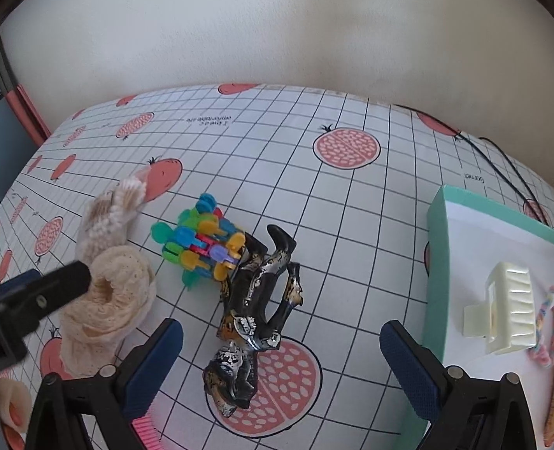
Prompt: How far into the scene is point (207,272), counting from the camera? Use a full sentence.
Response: From the lens, point (207,272) is about 12.9 centimetres away.

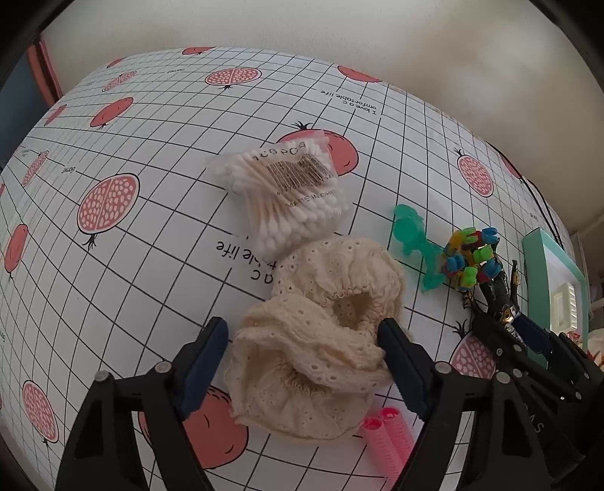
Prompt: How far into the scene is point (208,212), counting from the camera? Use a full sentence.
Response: From the lens, point (208,212) is about 14.2 centimetres away.

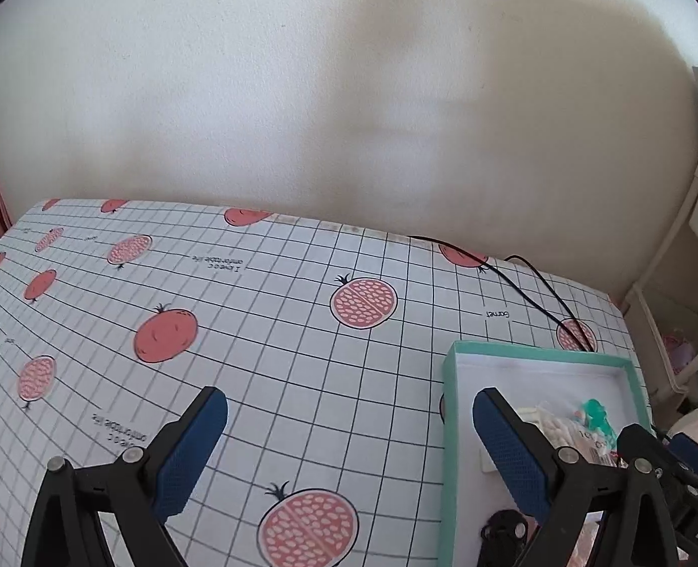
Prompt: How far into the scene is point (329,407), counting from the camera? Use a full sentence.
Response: From the lens, point (329,407) is about 21.9 centimetres away.

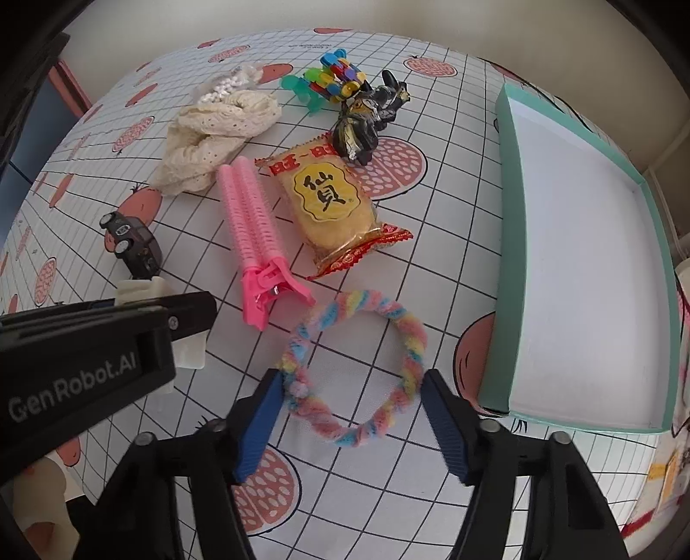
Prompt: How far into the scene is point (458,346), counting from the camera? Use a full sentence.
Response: From the lens, point (458,346) is about 12.6 centimetres away.

